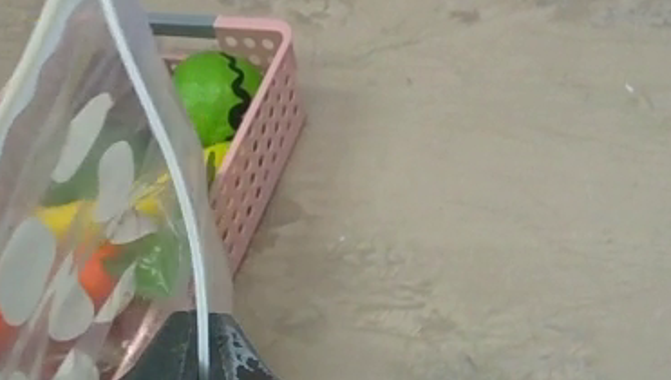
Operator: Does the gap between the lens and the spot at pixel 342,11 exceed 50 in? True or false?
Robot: False.
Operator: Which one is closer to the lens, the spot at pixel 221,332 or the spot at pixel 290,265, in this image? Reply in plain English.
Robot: The spot at pixel 221,332 sits closer.
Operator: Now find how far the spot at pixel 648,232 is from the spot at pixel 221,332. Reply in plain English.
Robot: Best guess: 16.1 in.
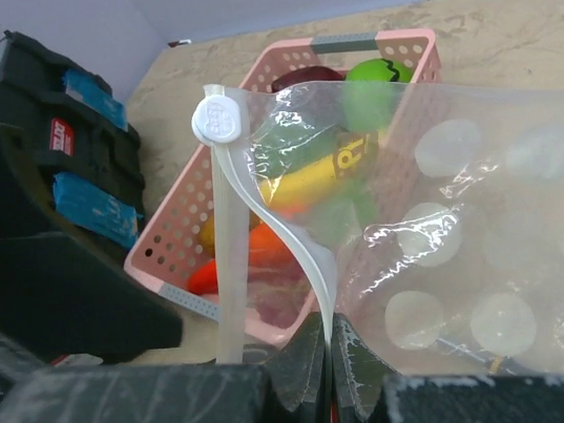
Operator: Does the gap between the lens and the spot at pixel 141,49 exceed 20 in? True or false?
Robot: True.
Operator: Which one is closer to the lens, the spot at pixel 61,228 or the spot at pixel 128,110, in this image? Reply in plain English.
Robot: The spot at pixel 61,228 sits closer.
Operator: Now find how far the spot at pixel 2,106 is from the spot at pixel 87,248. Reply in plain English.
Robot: Best guess: 13.9 in.
